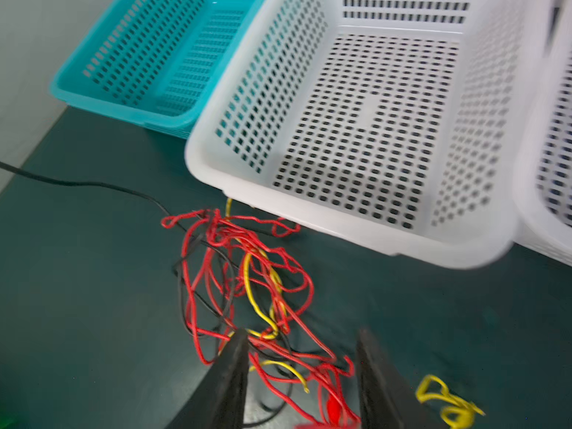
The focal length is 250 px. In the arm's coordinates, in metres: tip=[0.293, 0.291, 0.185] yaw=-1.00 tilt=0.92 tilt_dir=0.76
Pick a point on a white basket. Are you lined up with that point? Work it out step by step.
White basket: pixel (359, 129)
Spot straight below the gripper: (340, 330)
Offset right in the picture ≈ 0.042 m
Offset up in the picture ≈ 0.215 m
Picture right, in the arm's axes = (cos(yaw), sin(yaw)) = (cos(-1.00), sin(-1.00)) = (0.540, -0.841)
Picture up, in the arm's axes = (-sin(yaw), cos(yaw)) = (0.841, 0.540)
Move = offset right × picture right + offset up × picture up = 0.042 × (0.540, -0.841) + 0.215 × (0.841, 0.540) = (0.203, 0.081) m
Goal = tip + move = (0.293, 0.291) + (0.203, 0.081) = (0.496, 0.372) m
Distance to move = √(0.203² + 0.081²) = 0.219 m
Lined up (within 0.02 m)? 0.219 ≥ 0.02, so no
